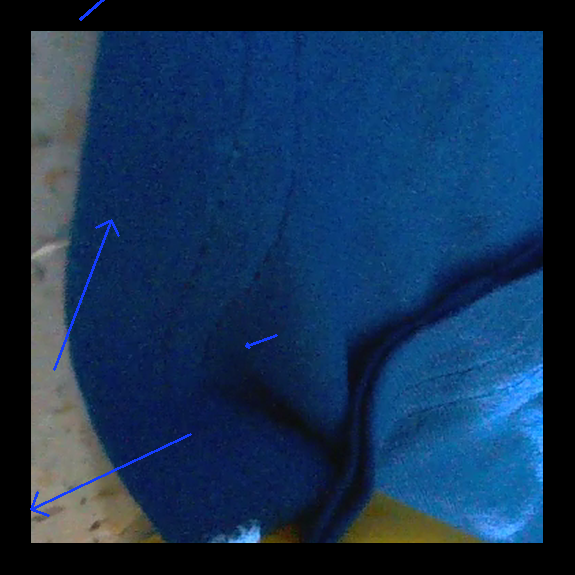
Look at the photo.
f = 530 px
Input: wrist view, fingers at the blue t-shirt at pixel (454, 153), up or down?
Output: Camera frame says up.
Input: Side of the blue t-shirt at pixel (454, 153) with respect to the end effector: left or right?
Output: Going by the photo, right.
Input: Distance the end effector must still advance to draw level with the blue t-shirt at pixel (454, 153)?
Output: The blue t-shirt at pixel (454, 153): 1 cm.
